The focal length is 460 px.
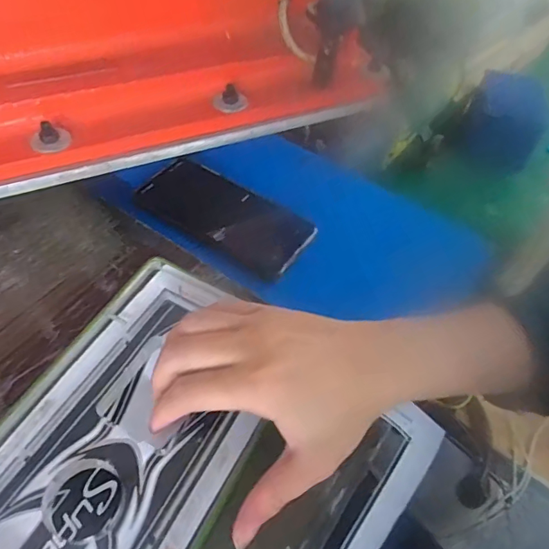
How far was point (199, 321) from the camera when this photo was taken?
0.260 metres

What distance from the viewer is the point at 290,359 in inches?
9.72

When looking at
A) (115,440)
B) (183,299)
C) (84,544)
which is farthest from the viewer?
(183,299)

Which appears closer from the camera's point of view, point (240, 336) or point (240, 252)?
point (240, 336)

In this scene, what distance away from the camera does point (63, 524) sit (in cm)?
24.2

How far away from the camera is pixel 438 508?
2.127ft

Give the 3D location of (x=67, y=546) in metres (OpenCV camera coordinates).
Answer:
(-0.108, 0.142, 0.231)

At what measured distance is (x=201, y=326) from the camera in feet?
0.846

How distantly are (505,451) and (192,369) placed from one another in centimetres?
56.9

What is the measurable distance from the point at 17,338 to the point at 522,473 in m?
0.648

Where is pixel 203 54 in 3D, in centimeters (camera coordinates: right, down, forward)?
(-6.2, -19.1, 40.6)

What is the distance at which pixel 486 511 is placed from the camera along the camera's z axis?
0.636 metres

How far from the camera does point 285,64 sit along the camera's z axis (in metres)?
0.414

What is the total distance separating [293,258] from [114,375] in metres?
0.178

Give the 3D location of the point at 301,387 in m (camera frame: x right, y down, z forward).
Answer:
(0.014, 0.060, 0.242)

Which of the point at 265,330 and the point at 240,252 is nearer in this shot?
the point at 265,330

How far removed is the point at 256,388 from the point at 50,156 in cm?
24.8

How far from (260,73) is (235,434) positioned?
0.303m

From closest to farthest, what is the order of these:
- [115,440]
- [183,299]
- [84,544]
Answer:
1. [84,544]
2. [115,440]
3. [183,299]

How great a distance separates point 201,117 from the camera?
39.3 cm

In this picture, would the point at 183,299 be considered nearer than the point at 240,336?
No

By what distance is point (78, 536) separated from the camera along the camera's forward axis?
23.7 cm

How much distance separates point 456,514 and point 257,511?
21.12 inches
